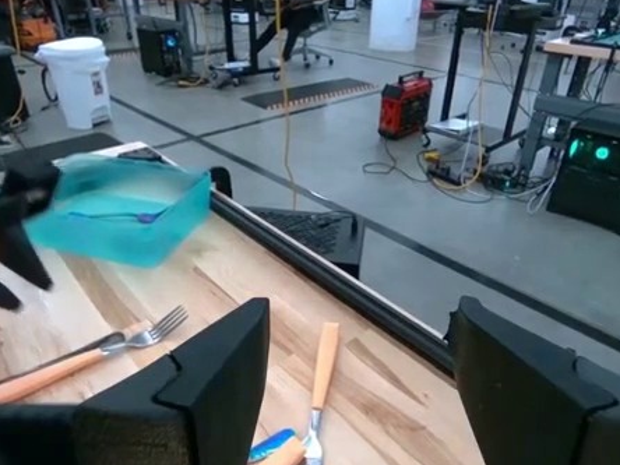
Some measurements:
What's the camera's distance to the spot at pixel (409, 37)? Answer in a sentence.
The camera sees the spot at pixel (409, 37) at a depth of 17.8 ft.
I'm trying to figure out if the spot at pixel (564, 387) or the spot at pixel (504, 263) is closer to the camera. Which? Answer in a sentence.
In the comparison between the spot at pixel (564, 387) and the spot at pixel (504, 263), the closer to the camera is the spot at pixel (564, 387).
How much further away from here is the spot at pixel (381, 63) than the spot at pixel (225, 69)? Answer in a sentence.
The range offset of the spot at pixel (381, 63) beyond the spot at pixel (225, 69) is 2.4 ft.
